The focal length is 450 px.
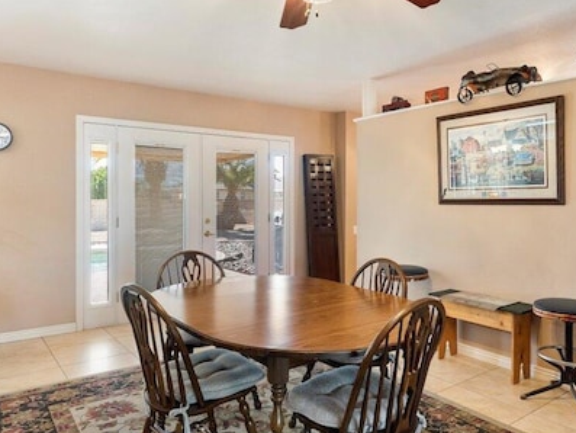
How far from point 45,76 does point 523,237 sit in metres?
4.46

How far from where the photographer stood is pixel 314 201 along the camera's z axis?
6.02 meters

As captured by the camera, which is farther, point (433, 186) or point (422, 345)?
point (433, 186)

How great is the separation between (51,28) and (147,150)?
5.69 ft

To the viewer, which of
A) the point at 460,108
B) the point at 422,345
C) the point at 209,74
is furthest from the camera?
the point at 209,74

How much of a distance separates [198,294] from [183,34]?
6.45ft

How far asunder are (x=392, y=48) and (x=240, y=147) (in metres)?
2.45

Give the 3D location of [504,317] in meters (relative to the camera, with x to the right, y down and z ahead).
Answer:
(1.53, 0.71, 3.07)

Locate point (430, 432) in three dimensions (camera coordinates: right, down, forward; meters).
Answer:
(0.79, 1.19, 2.45)

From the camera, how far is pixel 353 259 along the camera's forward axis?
634 centimetres

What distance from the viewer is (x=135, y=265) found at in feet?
15.9

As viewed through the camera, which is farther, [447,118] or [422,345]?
[447,118]

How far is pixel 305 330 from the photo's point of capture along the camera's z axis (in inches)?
71.5

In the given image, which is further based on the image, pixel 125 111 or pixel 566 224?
pixel 125 111

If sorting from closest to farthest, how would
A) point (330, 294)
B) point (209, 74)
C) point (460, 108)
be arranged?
point (330, 294), point (460, 108), point (209, 74)

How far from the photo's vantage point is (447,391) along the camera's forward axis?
2991mm

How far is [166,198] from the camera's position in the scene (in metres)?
5.00

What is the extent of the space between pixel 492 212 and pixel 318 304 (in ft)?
6.41

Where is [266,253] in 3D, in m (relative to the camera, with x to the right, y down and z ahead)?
(-0.26, 0.47, 5.72)

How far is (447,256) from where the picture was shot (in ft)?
12.5

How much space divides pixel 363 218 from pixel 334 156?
192cm

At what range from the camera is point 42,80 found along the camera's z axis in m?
4.33

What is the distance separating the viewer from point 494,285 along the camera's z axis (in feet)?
11.4
